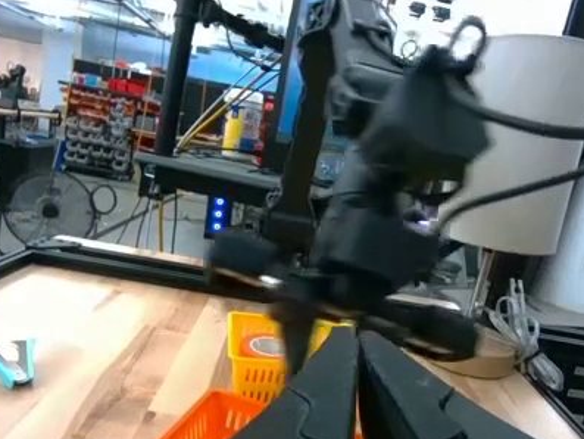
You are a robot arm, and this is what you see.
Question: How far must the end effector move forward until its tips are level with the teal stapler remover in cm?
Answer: 27.1

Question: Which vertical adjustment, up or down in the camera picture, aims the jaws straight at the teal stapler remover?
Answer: down

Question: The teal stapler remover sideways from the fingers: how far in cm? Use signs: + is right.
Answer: -28.2

